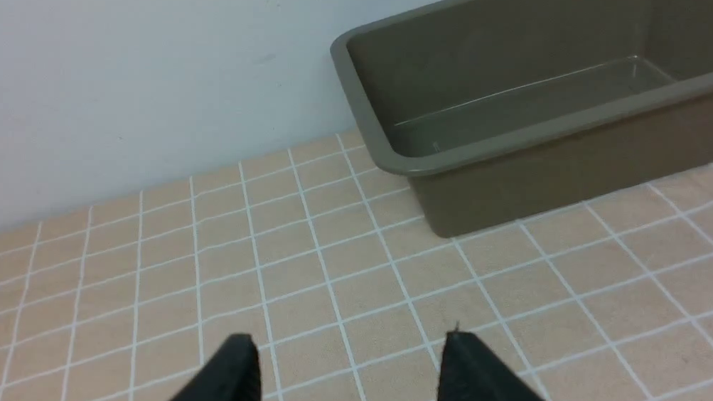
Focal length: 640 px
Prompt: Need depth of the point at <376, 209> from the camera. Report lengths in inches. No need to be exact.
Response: 20 in

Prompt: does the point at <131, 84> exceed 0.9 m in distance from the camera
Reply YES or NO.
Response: NO

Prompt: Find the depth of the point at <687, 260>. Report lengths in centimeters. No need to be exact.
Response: 41 cm

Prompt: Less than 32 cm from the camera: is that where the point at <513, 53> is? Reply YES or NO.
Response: NO

